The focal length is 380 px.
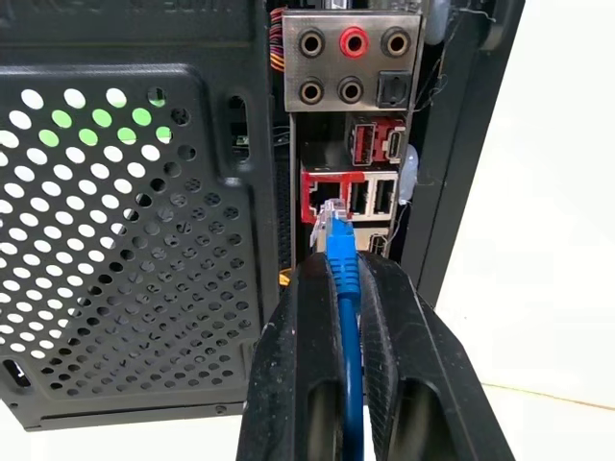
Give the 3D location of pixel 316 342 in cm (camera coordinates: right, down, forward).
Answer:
(0.2, 1.9, 6.3)

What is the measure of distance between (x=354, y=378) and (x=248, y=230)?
58mm

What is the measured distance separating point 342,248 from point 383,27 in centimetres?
5.7

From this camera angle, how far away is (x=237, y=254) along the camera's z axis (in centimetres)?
12.0

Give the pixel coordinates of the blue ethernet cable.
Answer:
[344, 270]

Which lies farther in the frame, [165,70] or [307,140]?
[307,140]

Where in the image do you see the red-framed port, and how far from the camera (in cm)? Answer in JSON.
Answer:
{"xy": [322, 196], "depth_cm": 11.8}

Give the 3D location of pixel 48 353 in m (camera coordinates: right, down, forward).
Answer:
(-0.095, 0.046, 0.139)

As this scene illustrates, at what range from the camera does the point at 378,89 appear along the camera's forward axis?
100 millimetres

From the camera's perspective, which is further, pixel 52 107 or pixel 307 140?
pixel 307 140

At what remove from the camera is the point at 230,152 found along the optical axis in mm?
103

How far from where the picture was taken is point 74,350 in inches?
5.52

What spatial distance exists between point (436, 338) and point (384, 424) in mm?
17

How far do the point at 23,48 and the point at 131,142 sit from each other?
0.03 m

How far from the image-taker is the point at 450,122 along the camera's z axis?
12.2 centimetres

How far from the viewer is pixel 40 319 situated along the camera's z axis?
13.1 cm

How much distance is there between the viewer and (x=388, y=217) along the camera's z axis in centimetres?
12.0

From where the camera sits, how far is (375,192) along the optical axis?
115 millimetres
